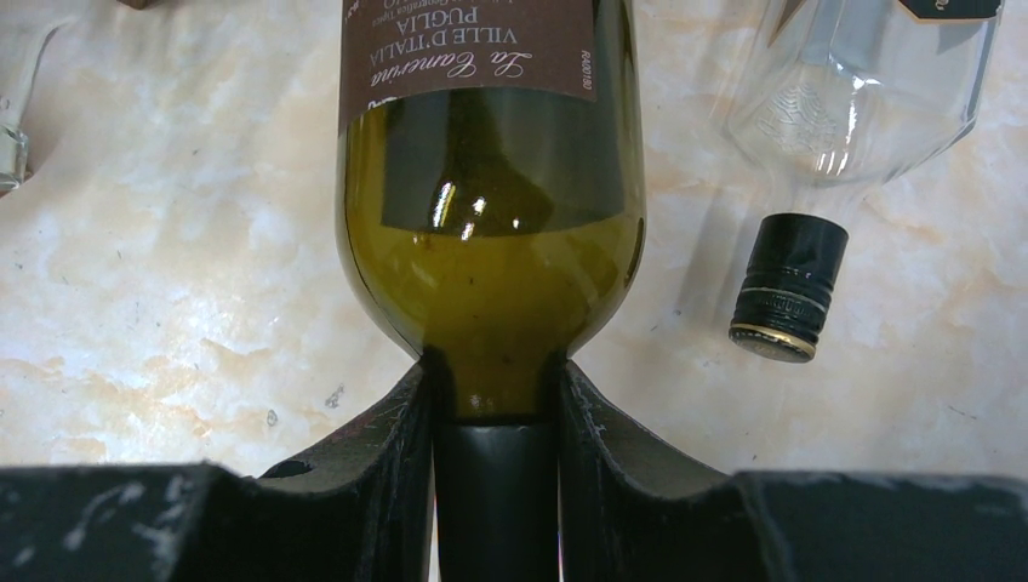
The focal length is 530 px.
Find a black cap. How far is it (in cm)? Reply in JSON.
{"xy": [783, 302], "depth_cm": 17.4}
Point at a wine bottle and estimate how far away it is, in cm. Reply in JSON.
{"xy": [490, 203], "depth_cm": 10.0}
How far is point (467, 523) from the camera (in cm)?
10.7
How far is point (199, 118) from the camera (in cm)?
22.0
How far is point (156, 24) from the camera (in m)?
0.225
